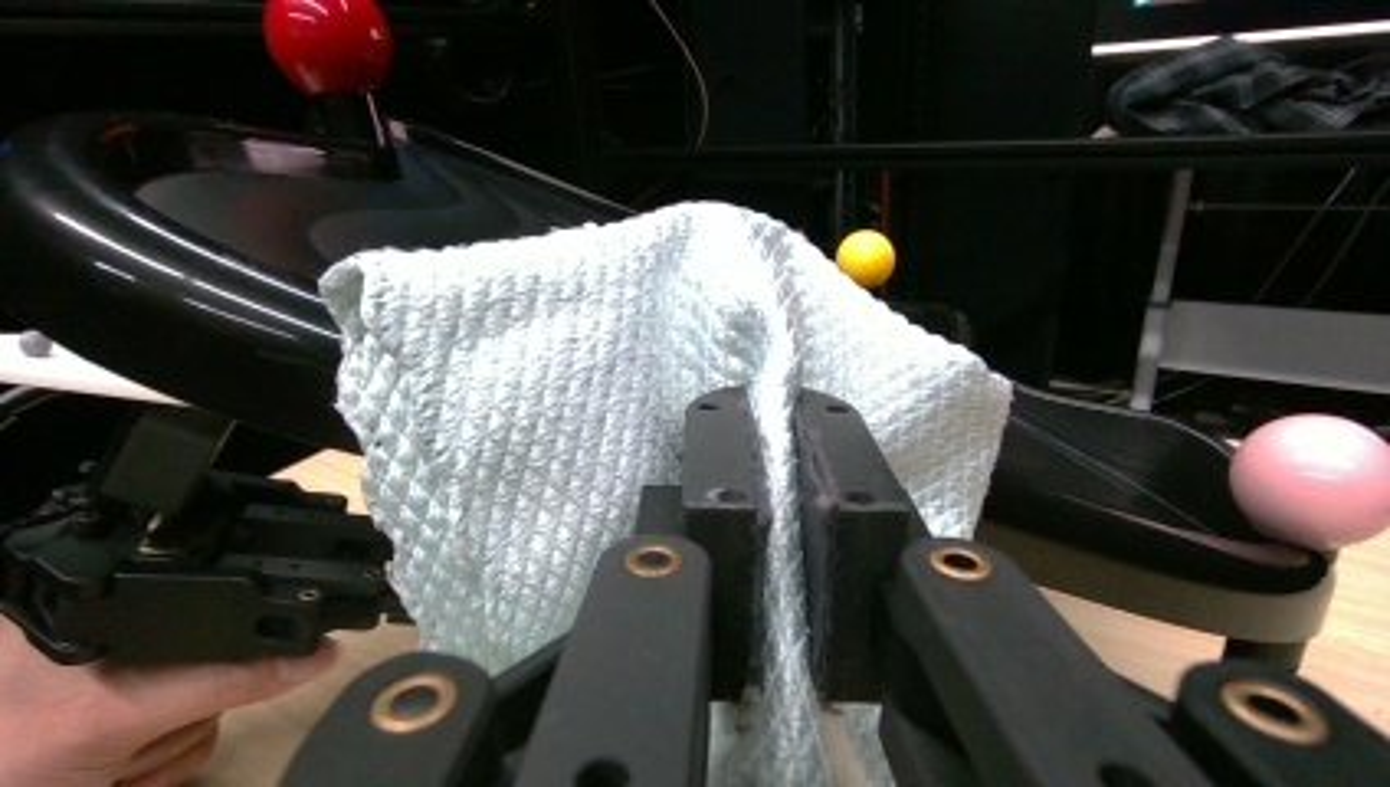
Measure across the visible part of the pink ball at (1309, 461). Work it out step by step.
Physical size ≈ 3.0 cm
Endpoints: (1309, 414), (1309, 545)
Apparent size = 545 - 414 = 131 px
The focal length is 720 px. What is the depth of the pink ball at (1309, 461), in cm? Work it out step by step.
Depth = focal length · physical size / apparent size = 720 · 3.0 / 131 = 16.5 cm
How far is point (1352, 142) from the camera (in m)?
0.842
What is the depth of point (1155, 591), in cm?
14.9
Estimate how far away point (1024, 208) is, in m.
1.361
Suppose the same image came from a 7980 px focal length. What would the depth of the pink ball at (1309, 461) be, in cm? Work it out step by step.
Depth = focal length · physical size / apparent size = 7980 · 3.0 / 131 = 182.7 cm
